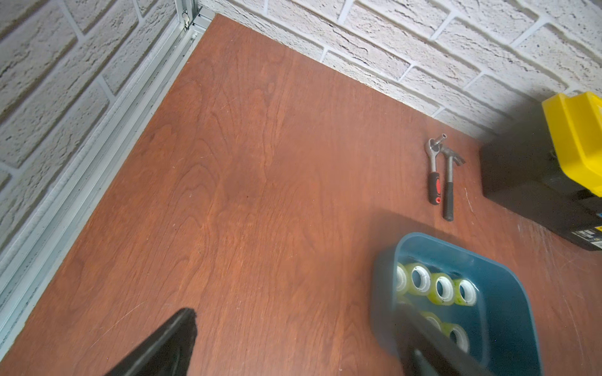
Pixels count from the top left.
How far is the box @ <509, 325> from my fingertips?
43 centimeters
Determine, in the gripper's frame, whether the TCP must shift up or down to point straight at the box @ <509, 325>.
down
